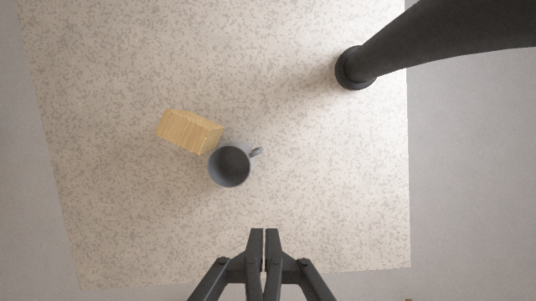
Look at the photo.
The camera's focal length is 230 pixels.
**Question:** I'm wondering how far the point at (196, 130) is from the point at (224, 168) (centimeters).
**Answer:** ~15 cm.

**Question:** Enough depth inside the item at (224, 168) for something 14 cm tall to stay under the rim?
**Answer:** No.

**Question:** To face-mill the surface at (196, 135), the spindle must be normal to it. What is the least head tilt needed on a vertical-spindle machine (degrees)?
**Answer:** ~0°.

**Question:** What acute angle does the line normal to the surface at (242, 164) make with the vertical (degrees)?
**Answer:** ~0°.

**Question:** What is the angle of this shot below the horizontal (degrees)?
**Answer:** ~82°.

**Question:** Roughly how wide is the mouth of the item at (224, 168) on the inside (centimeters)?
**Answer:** ~8 cm.

